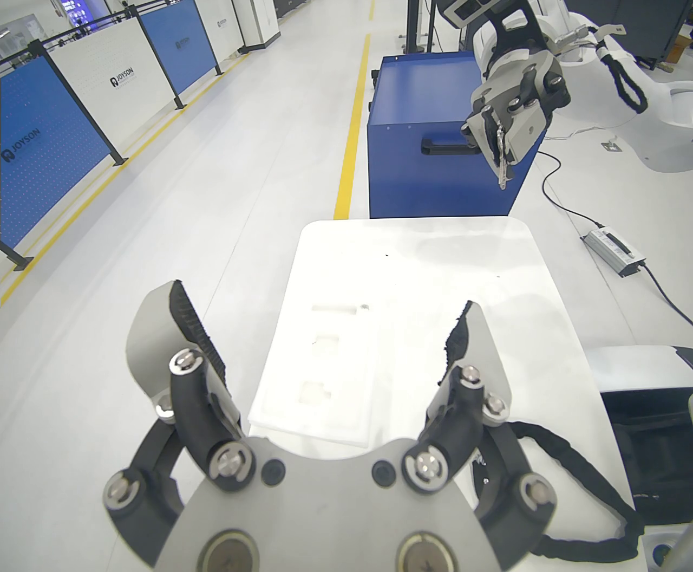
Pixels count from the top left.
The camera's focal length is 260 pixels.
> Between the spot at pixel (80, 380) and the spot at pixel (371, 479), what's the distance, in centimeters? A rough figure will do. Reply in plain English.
Straight-line distance, the spot at pixel (80, 380) to the spot at pixel (371, 479): 181 cm.
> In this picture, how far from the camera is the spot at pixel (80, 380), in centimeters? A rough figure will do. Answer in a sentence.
The spot at pixel (80, 380) lies at roughly 124 cm from the camera.
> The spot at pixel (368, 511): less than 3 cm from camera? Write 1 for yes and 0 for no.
0
